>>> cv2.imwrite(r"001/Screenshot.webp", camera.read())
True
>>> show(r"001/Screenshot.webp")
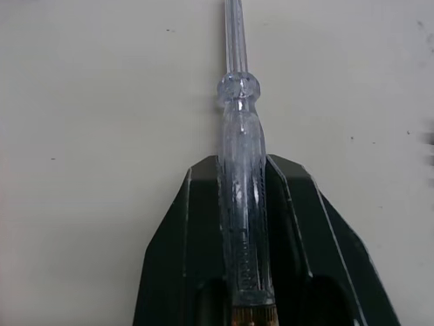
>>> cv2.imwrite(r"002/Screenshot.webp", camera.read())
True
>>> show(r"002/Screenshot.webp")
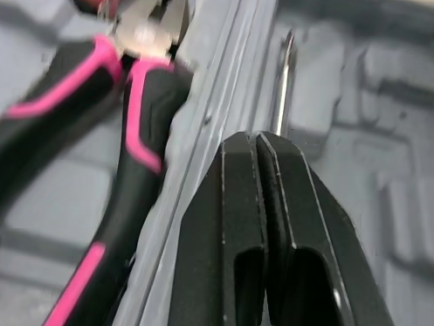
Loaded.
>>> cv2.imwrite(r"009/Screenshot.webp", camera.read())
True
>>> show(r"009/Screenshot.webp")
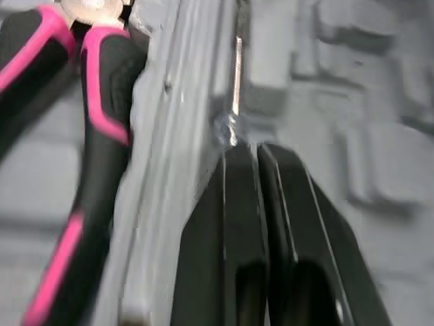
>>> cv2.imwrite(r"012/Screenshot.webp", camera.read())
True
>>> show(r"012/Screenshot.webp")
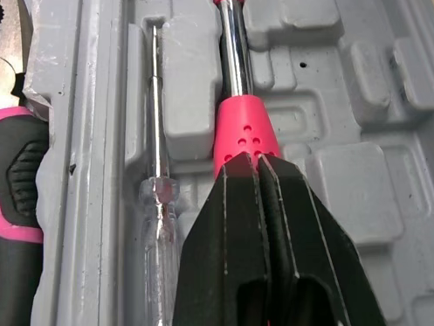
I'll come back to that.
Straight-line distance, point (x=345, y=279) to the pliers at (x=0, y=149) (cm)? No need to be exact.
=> Measured point to point, point (x=345, y=279) and the pliers at (x=0, y=149) are 10 centimetres apart.
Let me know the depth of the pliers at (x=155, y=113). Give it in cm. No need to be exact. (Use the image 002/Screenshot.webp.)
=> The pliers at (x=155, y=113) sits 11 centimetres from the camera.
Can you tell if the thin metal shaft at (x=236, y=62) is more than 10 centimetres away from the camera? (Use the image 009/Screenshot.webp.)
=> Yes
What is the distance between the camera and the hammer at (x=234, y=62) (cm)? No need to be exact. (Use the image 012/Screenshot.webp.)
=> Along the camera's viewing axis, the hammer at (x=234, y=62) is 12 centimetres out.
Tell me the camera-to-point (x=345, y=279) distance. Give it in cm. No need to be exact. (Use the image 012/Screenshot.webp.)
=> The depth of point (x=345, y=279) is 6 centimetres.
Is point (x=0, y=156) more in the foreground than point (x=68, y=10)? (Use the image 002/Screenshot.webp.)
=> Yes
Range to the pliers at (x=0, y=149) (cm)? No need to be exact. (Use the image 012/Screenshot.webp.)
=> The camera is separated from the pliers at (x=0, y=149) by 11 centimetres.
